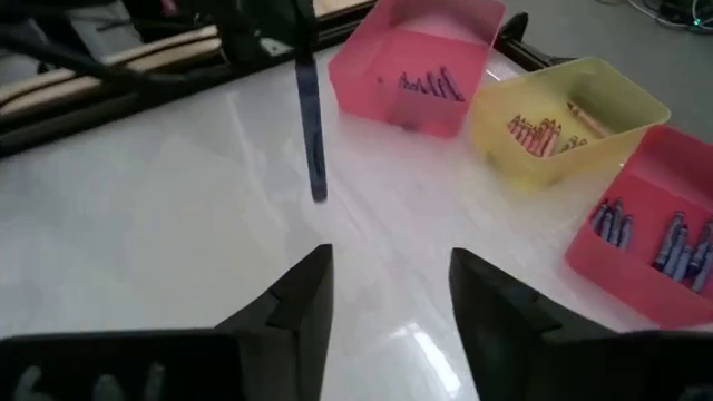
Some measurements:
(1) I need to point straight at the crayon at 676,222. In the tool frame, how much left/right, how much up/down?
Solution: right 32.3 cm / down 9.7 cm
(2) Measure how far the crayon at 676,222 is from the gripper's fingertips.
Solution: 42.0 cm
